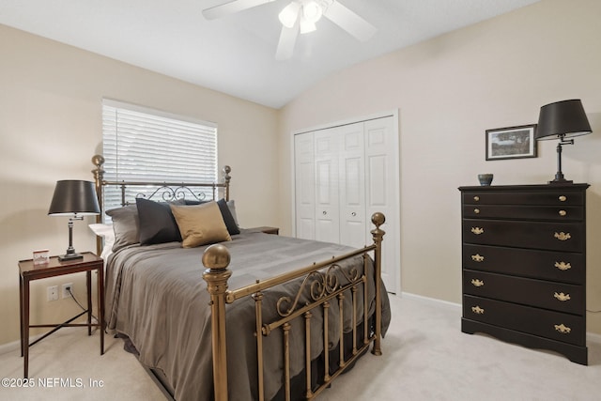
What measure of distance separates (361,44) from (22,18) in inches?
113

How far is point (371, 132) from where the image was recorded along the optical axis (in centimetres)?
329

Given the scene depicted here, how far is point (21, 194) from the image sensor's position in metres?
2.15

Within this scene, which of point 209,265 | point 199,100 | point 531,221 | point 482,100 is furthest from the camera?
point 199,100

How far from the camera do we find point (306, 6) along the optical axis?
1.74m

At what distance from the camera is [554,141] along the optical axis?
88.7 inches

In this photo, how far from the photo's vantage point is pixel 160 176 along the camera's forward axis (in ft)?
9.83

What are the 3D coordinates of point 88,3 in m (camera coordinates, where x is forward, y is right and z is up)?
(2.03, -1.56, 1.45)

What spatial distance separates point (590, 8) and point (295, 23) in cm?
227

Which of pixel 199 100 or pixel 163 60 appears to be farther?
pixel 199 100

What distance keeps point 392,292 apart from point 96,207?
300 cm

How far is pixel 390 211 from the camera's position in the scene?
316 centimetres

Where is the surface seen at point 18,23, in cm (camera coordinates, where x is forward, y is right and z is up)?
(210, -214, 134)

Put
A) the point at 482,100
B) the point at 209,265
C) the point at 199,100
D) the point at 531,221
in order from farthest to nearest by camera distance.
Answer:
the point at 199,100
the point at 482,100
the point at 531,221
the point at 209,265

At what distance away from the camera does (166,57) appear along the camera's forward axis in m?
2.73

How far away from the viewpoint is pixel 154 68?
2859 millimetres

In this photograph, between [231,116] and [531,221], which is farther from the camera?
[231,116]

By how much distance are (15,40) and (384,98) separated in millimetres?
3328

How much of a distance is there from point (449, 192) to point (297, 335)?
7.17 ft

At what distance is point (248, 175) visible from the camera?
153 inches

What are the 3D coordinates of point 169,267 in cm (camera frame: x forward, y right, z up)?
(161, -76, -39)

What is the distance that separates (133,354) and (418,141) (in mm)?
3141

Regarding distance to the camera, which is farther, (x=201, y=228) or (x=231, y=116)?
(x=231, y=116)
